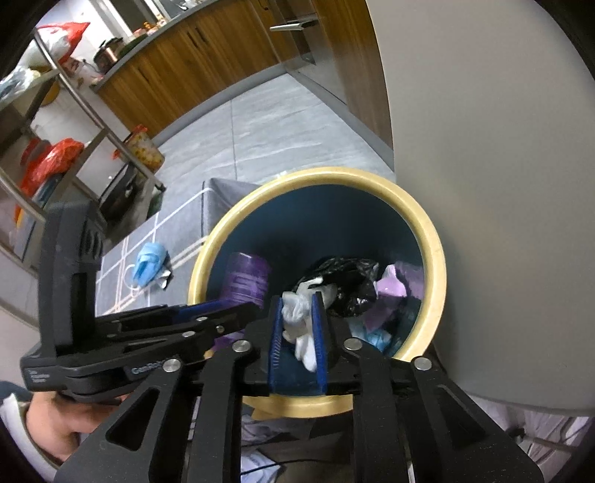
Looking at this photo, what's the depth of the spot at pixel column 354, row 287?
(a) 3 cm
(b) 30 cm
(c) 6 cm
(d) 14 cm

b

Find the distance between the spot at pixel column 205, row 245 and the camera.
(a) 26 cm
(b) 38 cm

a

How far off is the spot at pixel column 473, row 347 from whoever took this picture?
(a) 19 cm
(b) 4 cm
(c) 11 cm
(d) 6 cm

a

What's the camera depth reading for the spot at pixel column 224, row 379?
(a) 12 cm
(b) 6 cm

b

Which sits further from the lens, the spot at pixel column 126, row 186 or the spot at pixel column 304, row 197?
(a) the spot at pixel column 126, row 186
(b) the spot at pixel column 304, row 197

a

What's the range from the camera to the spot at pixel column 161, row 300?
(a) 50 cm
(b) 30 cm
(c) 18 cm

b

